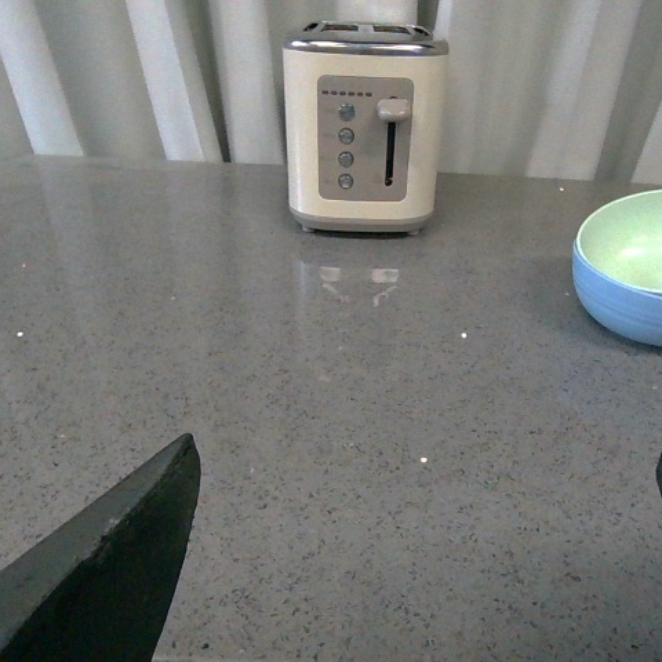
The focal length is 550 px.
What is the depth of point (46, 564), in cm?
6.7
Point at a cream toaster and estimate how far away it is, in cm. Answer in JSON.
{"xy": [364, 83], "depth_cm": 47.3}
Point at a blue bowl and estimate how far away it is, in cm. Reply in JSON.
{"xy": [640, 316], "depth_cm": 37.1}
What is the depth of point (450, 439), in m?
0.320
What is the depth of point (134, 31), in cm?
69.6
